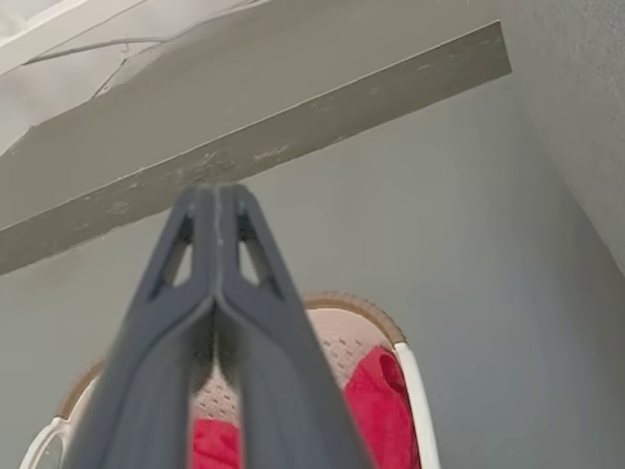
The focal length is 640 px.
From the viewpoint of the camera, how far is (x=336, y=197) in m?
0.703

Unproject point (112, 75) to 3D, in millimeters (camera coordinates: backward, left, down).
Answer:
(-988, 326, -263)

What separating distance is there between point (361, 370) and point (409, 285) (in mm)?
159

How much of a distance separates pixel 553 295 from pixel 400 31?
13.40 inches

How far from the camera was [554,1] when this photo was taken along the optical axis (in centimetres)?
36.0

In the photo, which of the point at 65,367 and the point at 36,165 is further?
the point at 36,165

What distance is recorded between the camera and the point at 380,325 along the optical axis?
42.5 centimetres

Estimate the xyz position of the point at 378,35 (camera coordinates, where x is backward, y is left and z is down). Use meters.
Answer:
(-0.736, -0.078, -0.232)

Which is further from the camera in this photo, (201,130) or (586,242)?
(201,130)

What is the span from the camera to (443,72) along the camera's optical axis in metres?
0.709

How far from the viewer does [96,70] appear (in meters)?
1.015

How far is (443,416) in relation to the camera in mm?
520

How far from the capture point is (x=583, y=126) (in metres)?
0.376

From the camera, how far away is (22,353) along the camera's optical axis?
0.740 m

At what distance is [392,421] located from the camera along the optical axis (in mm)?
438

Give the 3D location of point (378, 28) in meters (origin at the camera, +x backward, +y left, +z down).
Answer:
(-0.747, -0.079, -0.244)

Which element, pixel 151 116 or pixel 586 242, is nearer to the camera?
pixel 586 242

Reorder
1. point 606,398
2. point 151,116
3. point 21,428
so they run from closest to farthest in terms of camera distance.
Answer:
point 606,398, point 21,428, point 151,116

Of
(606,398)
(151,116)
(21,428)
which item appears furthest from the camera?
(151,116)

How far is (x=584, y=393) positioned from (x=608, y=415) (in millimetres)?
20

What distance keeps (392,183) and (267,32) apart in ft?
1.010

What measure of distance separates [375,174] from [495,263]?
0.551 feet

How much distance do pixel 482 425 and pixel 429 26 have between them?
421mm
